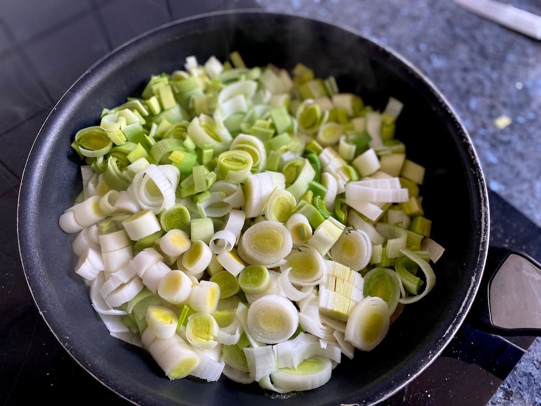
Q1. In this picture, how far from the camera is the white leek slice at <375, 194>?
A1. 36.3 cm

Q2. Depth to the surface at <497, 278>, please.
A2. 33.6 cm

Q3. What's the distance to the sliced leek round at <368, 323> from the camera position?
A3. 32.8 cm

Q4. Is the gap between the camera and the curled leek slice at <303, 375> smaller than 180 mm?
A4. No

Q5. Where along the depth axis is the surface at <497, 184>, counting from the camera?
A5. 42.9 cm

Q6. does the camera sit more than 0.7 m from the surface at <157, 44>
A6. No

